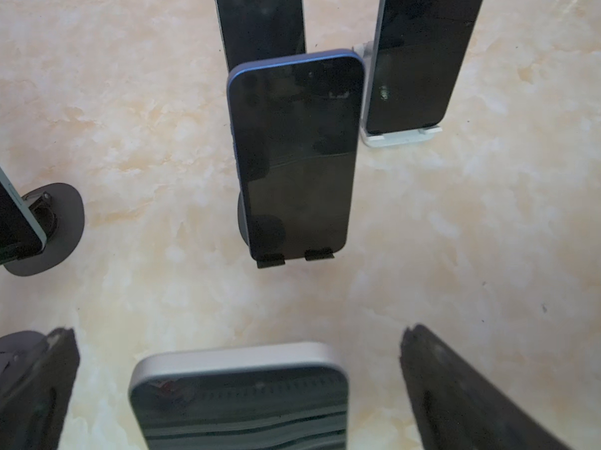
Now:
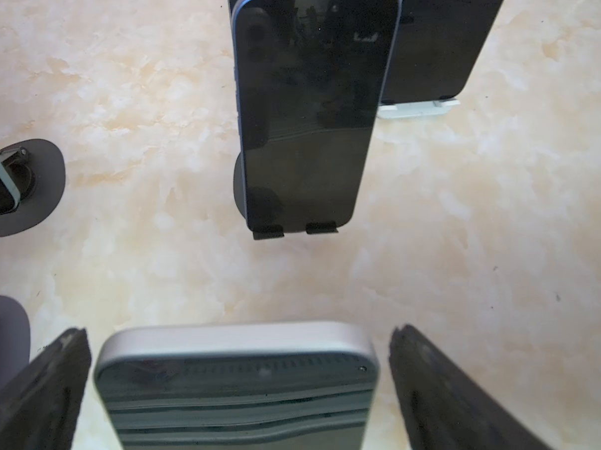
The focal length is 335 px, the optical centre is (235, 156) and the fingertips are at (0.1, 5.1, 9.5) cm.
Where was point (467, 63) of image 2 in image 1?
[445, 93]
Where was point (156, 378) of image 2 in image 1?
[174, 404]
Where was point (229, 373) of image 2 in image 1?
[243, 398]
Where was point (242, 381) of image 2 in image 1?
[255, 404]
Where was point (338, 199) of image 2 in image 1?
[330, 229]
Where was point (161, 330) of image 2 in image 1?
[176, 355]
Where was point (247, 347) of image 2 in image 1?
[246, 366]
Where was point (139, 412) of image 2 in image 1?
[163, 439]
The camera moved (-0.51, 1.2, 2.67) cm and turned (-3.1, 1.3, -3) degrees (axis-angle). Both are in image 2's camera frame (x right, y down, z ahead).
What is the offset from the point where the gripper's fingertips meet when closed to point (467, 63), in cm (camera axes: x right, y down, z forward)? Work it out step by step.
Match in image 1: (445, 93)
Lens distortion: small
Corrected for the turn = (445, 93) rotated by (3.1, -1.3, 3) degrees = (440, 86)
Parallax in x = 440 - 467 = -27 px
Pixels from centre = 440 - 235 = 205 px
Depth = (focal length * move right - pixels from centre * move ahead) / parallax = (335 * (-0.51) - 205 * 2.67) / (-27) = (-170.85 - 547.35) / (-27) = -718.2 / (-27) = 26.6 cm
Right of the camera ≈ 18.4 cm
Down from the camera ≈ -6.9 cm
From the fingertips = (right, down, depth) - fingertips = (18.4, -6.9, 26.6) - (0.1, 5.1, 9.5) = (18.3, -12.0, 17.1) cm
If I closed now, would that point be between the fingertips? no
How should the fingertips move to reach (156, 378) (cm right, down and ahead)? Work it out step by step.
Match in image 1: (174, 404)
Lens distortion: small, but non-square pixels can throw off triangulation
Depth ≈ 8.1 cm
Right of the camera ≈ -1.9 cm
Down from the camera ≈ 5.0 cm
From the fingertips = (right, down, depth) - fingertips = (-1.9, 5.0, 8.1) - (0.1, 5.1, 9.5) = (-2.0, -0.1, -1.4) cm
If I closed now, would that point be between the fingertips? yes
